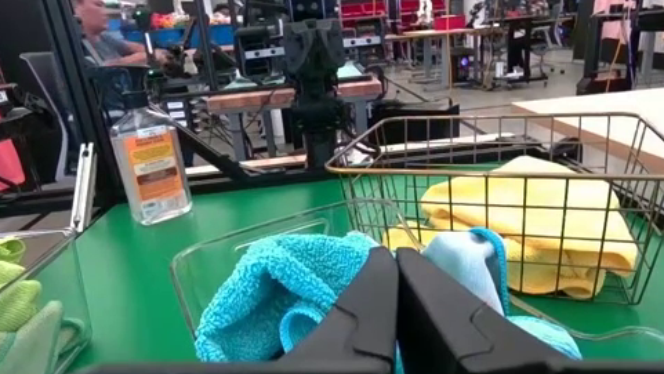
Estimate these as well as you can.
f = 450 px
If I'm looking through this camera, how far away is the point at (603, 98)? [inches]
43.3in
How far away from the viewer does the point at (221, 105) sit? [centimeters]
191.3cm
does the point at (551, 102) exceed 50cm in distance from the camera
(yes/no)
yes
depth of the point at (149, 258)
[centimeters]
55.2cm
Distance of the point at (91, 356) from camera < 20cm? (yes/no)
no
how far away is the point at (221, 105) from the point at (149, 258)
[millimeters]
1446mm
